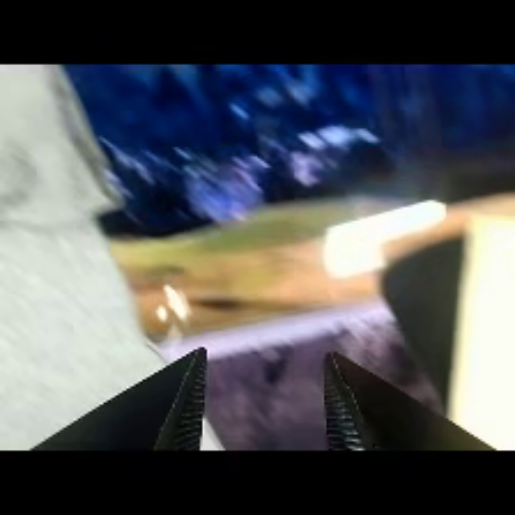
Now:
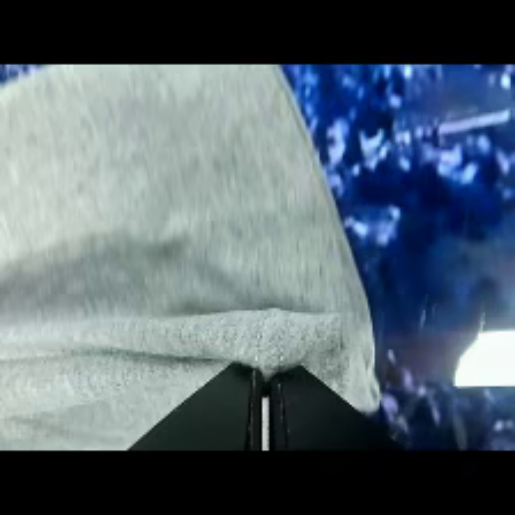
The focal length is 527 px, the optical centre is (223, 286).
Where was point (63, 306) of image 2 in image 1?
out of view
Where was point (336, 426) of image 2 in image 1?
on the gripper
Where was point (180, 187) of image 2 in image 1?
out of view
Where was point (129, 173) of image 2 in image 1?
out of view
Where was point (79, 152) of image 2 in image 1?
out of view
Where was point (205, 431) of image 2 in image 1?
on the gripper
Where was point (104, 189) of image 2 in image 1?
out of view
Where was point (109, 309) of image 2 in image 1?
out of view
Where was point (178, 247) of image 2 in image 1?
out of view
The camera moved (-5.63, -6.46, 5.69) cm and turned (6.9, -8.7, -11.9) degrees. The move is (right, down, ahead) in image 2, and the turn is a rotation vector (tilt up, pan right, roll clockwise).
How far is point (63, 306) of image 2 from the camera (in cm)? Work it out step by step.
Same point in image 1: out of view, so can't triangulate
Depth by eye ≈ 21.3 cm
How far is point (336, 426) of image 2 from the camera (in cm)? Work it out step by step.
Same point in image 1: it moves with the camera, so can't triangulate
Depth by eye ≈ 10.9 cm
